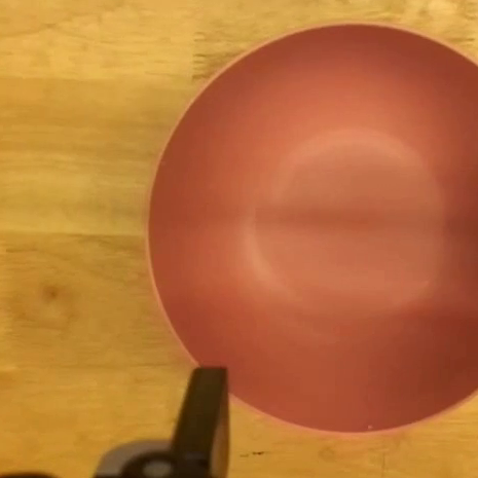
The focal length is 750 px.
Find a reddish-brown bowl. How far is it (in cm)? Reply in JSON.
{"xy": [356, 217], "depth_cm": 38.1}
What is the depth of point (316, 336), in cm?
38.9
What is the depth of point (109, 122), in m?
0.378
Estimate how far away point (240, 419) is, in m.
0.415
